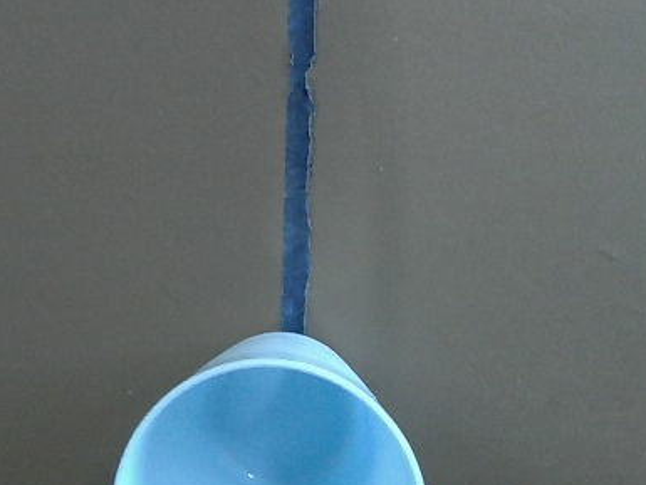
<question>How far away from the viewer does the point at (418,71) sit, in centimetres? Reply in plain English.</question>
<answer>Looks like 26.8 cm.</answer>
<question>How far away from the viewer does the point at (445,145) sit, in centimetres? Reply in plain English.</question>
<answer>Looks like 27.0 cm.</answer>
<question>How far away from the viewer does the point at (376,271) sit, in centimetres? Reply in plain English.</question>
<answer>Looks like 27.4 cm.</answer>
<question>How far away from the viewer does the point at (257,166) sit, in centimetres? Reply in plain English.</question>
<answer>Looks like 27.0 cm.</answer>
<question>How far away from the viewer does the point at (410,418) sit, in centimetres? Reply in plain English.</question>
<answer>Looks like 27.9 cm.</answer>
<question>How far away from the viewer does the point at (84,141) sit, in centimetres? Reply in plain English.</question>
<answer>Looks like 26.8 cm.</answer>
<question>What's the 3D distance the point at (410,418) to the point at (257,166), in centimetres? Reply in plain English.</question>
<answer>Around 10.3 cm.</answer>
